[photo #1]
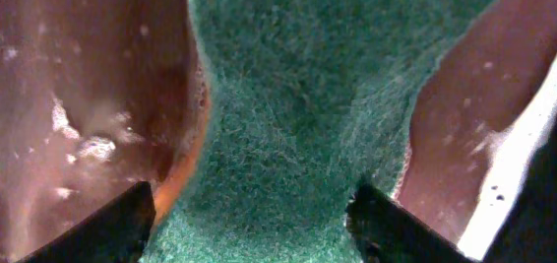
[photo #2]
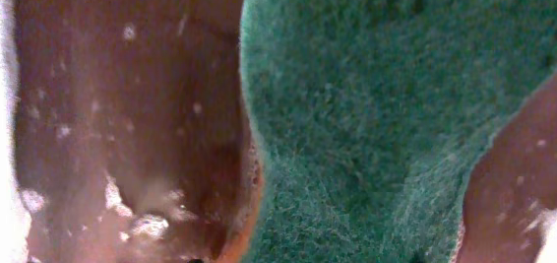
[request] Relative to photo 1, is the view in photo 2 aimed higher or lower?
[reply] higher
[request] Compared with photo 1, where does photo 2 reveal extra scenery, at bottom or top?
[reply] top
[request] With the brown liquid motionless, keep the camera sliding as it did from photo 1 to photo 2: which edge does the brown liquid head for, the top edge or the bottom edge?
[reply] the bottom edge
